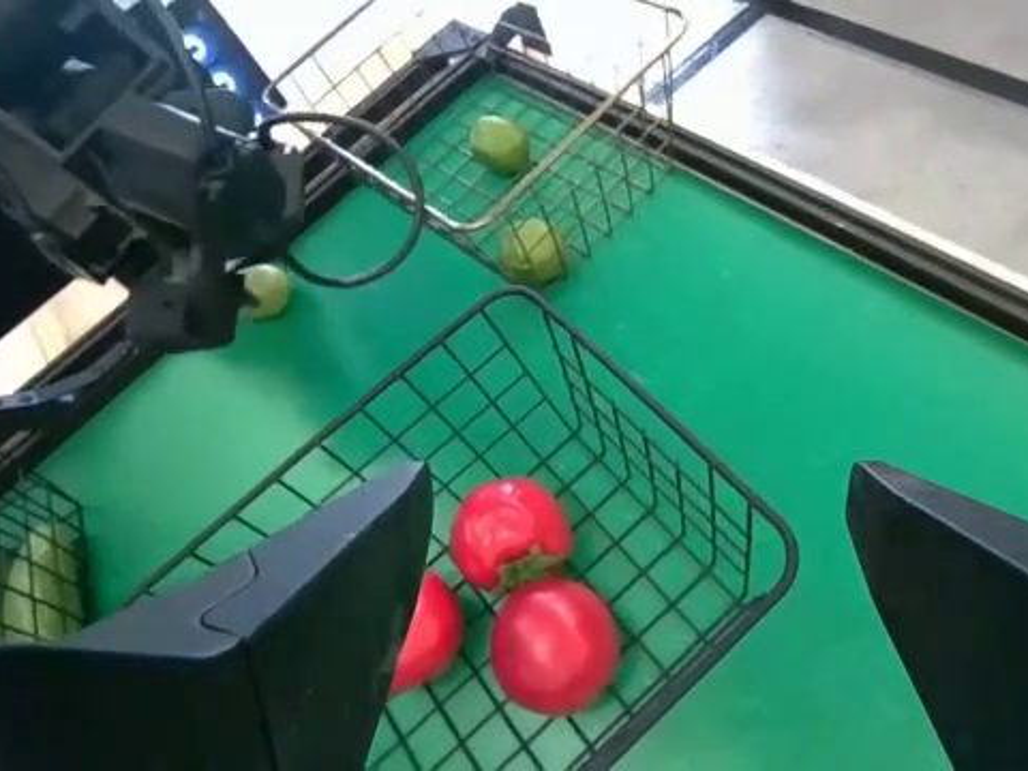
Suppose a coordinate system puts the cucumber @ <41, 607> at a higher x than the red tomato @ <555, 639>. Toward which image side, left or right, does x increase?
Left.

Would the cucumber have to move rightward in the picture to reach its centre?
Yes.

